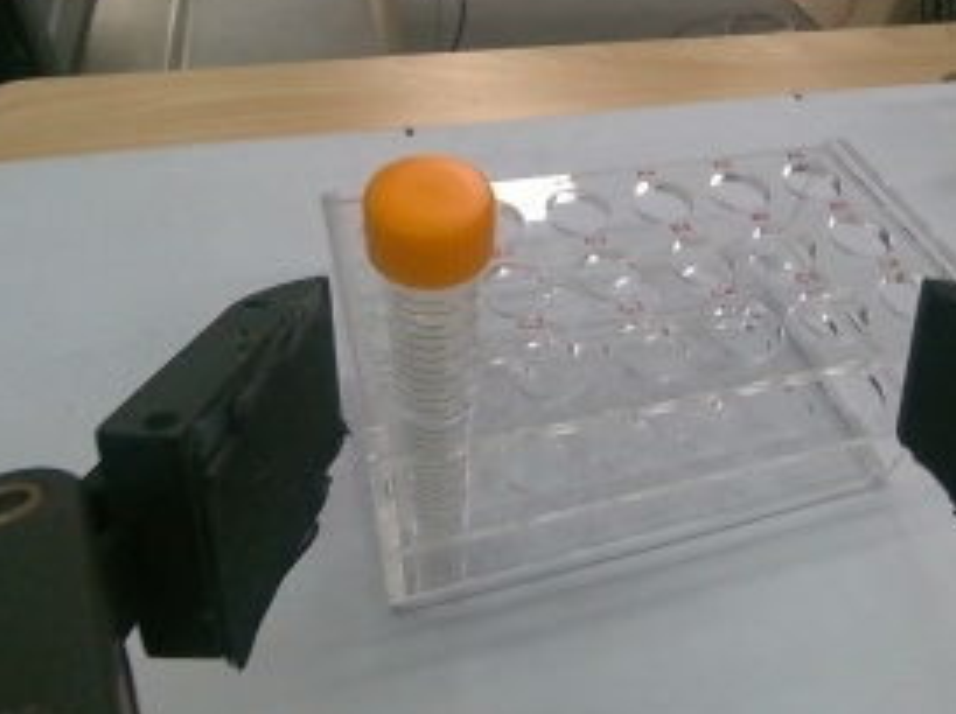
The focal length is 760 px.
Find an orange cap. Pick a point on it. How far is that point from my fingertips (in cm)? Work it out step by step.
Where the fingertips would meet: at (610, 325), depth ≈ 11.2 cm
Orange cap: at (425, 197), depth ≈ 11.7 cm
Forward = object depth − fingertip depth = 11.7 − 11.2 = 0.5 cm
Right of the fingertips ≈ -2.8 cm
Down from the fingertips ≈ -2.0 cm
Total distance = √(forward² + right² + down²) = √(0.5² + (-2.8)² + (-2.0)²) = 3.5 cm
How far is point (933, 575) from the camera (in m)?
0.213
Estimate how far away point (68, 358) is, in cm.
23.8
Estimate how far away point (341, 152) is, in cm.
32.4
